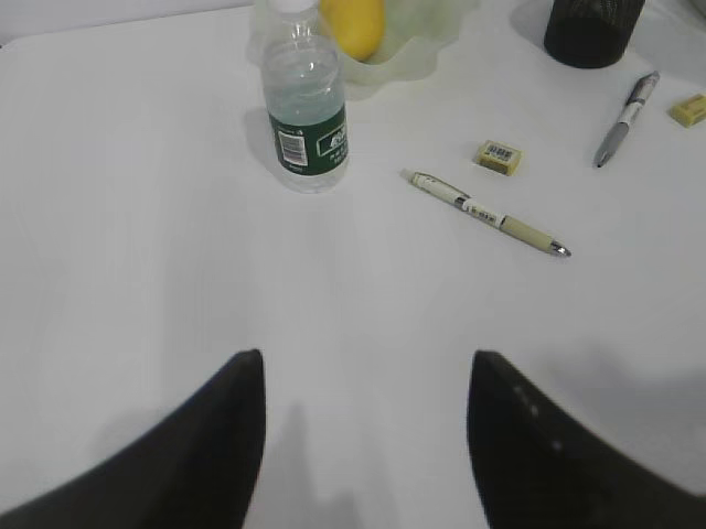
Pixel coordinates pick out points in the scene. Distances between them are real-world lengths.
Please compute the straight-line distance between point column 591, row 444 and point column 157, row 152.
About 475 millimetres.
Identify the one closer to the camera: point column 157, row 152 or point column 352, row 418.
Point column 352, row 418 sits closer.
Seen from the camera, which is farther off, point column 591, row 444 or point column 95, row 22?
Point column 95, row 22 lies farther out.
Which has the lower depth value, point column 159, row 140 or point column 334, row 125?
Point column 334, row 125 is closest.
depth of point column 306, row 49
About 361 millimetres from the camera.
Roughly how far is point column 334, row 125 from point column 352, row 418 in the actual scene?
Estimated: 208 millimetres.
